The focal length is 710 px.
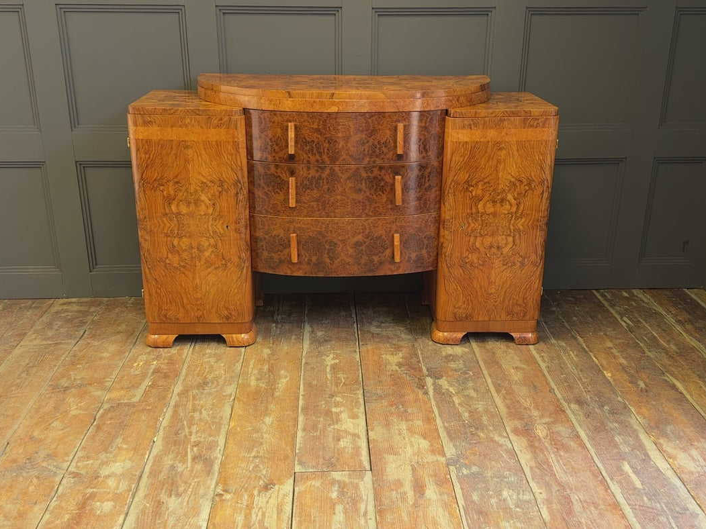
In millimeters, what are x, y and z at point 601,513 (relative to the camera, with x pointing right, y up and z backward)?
(580, -582, -1661)

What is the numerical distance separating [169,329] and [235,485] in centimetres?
84

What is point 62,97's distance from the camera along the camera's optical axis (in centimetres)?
261

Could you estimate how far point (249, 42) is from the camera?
260 centimetres

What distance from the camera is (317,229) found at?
2325 mm

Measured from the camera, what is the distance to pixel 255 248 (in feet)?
7.85

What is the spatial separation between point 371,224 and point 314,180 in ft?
0.77

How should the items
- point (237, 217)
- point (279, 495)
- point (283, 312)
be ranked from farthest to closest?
point (283, 312)
point (237, 217)
point (279, 495)

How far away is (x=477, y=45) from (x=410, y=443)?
1.52 m

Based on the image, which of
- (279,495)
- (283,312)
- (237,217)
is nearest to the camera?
(279,495)

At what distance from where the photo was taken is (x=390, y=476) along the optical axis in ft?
5.87

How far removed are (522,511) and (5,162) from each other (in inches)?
86.6

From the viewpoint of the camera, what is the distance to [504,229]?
236 cm

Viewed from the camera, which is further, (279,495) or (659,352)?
(659,352)

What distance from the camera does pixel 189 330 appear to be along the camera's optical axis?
2458 mm

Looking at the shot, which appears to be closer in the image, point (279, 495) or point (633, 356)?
point (279, 495)

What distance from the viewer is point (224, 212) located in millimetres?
2308

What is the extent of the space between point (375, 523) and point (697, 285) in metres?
1.99

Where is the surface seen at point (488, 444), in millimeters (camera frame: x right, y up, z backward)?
(364, -484, -1922)

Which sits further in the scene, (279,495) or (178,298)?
(178,298)

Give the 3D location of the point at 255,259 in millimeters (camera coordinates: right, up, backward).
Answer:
(-328, 17, -2407)

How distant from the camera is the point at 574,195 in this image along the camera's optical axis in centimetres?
283

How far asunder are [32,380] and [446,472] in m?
1.32
